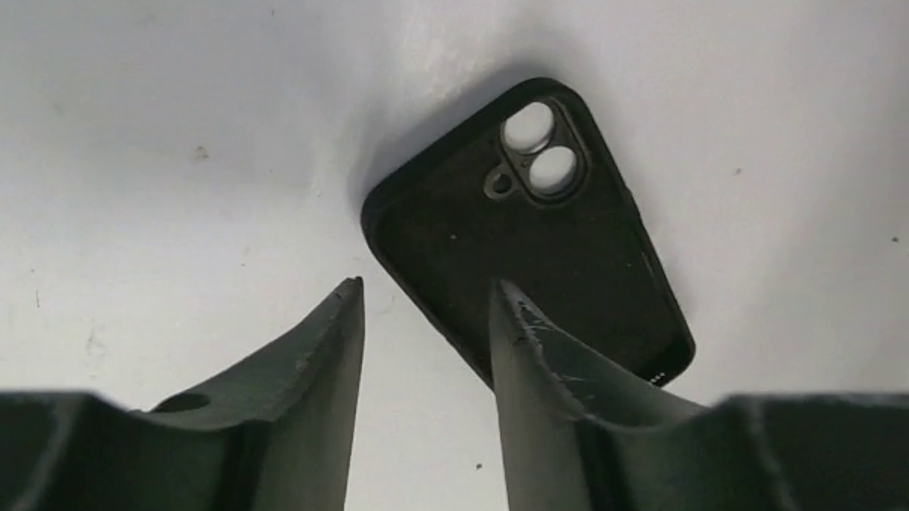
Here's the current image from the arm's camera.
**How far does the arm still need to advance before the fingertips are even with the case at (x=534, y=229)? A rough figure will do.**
It's 3 cm.

